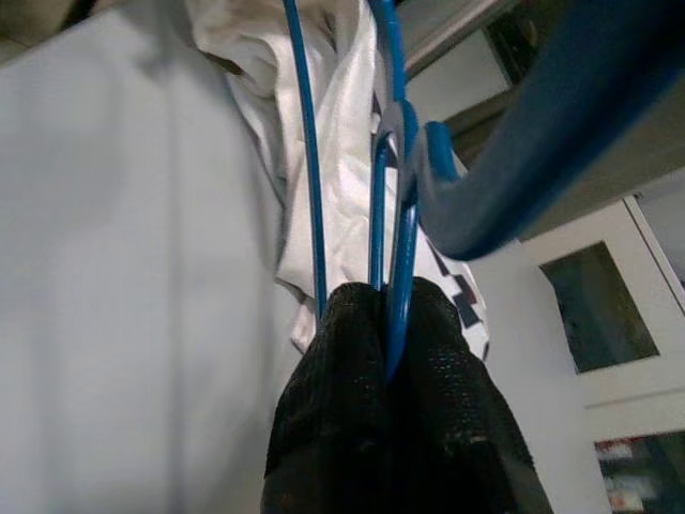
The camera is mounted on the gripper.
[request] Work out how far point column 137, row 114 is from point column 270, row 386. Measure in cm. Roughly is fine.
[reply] ~15 cm.
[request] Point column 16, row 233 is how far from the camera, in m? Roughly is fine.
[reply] ~0.15 m.
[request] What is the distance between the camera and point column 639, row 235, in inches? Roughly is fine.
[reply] ~34 in.
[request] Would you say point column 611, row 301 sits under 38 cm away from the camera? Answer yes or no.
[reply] No.
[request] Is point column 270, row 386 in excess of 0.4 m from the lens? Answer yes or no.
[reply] No.
